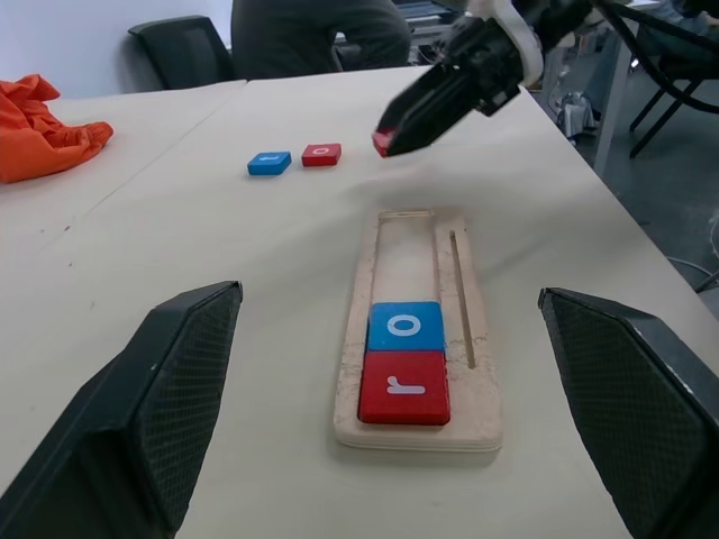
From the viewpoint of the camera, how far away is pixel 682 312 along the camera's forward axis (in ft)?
0.63

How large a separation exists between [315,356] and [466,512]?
0.09 m

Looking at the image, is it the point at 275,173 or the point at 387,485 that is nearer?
the point at 387,485

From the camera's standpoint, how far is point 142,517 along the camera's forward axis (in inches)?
2.38

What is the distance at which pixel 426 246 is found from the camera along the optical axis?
246mm

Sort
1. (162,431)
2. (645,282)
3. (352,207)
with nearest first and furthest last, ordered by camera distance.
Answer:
1. (162,431)
2. (645,282)
3. (352,207)

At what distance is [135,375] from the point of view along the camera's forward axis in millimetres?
63

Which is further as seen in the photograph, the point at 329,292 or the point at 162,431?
the point at 329,292

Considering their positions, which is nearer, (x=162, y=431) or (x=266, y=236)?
(x=162, y=431)

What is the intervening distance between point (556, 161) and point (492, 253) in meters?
0.15

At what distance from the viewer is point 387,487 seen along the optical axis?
137 millimetres

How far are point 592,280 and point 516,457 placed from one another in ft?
0.36

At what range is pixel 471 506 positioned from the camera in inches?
5.09

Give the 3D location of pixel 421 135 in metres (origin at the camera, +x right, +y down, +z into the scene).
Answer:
(0.038, -0.086, 0.274)

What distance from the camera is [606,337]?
7.7 centimetres

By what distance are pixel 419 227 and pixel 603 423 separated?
7.76 inches

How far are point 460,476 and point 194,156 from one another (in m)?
0.40

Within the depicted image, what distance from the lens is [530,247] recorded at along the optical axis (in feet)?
0.79

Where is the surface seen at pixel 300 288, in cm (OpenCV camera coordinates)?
(-3.1, 0.8, 23.1)

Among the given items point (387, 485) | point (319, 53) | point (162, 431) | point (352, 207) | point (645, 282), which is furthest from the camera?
point (319, 53)

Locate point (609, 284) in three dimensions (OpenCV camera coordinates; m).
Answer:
(0.118, 0.005, 0.209)

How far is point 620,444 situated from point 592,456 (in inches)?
0.39

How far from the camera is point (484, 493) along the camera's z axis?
0.434 feet
